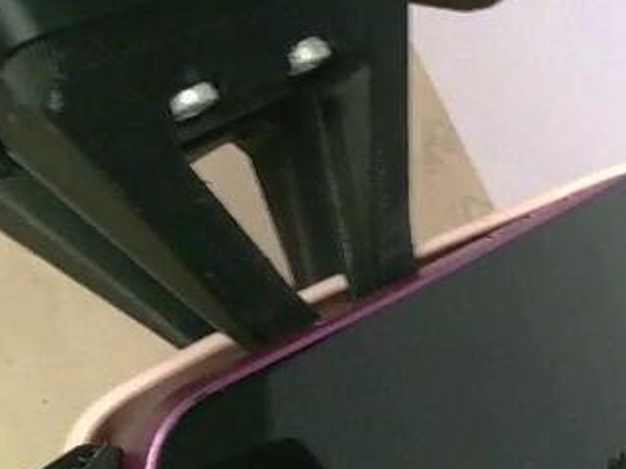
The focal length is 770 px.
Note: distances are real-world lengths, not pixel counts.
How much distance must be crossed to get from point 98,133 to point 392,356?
0.05 m

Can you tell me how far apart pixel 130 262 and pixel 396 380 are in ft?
0.16

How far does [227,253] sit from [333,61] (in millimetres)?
36

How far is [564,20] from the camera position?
575mm

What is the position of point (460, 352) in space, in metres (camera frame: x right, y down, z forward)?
(0.024, 0.019, 0.124)

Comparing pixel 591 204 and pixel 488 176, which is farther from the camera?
pixel 488 176

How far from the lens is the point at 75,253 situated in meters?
0.13

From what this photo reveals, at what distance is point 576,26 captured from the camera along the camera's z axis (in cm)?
56.8

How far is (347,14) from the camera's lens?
0.389 feet

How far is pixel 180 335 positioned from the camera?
131 millimetres

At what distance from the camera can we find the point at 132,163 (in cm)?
10.1

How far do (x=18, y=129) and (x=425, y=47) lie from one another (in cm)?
62.2

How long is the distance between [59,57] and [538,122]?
55.7 centimetres

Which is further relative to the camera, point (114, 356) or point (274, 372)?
point (114, 356)

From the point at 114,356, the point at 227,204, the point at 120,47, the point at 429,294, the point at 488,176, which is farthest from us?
the point at 488,176

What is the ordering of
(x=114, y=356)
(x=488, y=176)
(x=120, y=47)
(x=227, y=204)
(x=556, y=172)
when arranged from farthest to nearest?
(x=488, y=176) > (x=556, y=172) > (x=227, y=204) > (x=114, y=356) > (x=120, y=47)

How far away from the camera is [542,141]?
1.979 feet

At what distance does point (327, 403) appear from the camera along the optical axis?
0.11m

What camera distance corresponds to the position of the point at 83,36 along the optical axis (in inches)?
3.75

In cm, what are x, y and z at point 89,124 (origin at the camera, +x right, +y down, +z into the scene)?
(-2.8, -1.4, 9.7)

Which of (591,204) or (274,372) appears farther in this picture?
(591,204)

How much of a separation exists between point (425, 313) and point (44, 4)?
0.07 metres

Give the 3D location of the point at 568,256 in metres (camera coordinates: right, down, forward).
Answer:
(0.050, 0.004, 0.149)
